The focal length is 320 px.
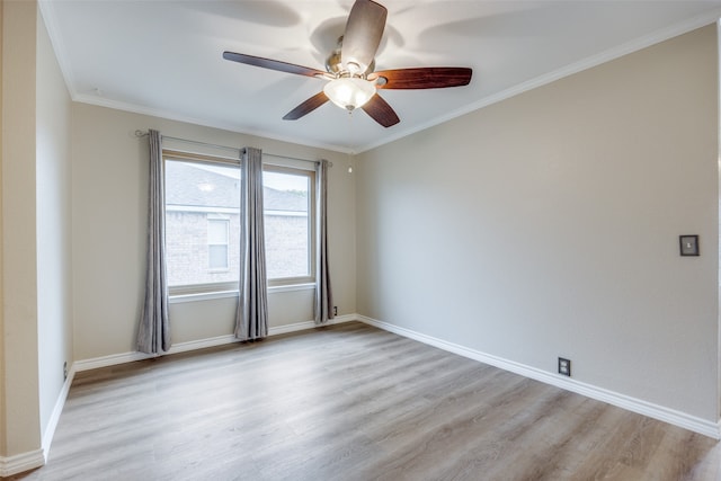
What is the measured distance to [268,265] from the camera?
425cm

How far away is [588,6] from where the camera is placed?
1937mm

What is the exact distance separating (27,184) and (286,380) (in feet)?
7.36

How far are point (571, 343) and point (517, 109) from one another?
208 centimetres

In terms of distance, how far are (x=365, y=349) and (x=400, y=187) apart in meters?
2.06

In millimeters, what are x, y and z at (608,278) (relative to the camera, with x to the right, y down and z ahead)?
(1878, 290, 2443)

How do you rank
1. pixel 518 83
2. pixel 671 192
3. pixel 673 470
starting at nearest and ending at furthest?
pixel 673 470 → pixel 671 192 → pixel 518 83

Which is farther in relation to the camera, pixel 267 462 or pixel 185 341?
pixel 185 341

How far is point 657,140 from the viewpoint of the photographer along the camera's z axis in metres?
2.21

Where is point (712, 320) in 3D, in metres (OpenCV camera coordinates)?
(2.20, 0.50, 2.02)

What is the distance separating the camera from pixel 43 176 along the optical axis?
193cm

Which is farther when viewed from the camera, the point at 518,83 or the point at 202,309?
the point at 202,309

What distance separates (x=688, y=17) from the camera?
203 centimetres

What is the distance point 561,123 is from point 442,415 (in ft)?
8.21

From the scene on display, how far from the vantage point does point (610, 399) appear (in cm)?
243

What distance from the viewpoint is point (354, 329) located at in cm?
448

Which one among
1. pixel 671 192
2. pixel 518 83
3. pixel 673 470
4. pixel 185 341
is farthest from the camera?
pixel 185 341

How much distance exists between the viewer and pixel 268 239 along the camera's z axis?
13.9 ft

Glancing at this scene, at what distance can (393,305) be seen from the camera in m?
4.34

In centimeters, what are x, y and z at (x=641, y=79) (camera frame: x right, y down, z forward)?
(198, -114, 228)

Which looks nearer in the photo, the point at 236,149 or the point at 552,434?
the point at 552,434

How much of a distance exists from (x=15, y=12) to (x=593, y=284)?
402 centimetres

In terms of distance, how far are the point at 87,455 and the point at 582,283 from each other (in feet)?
11.7
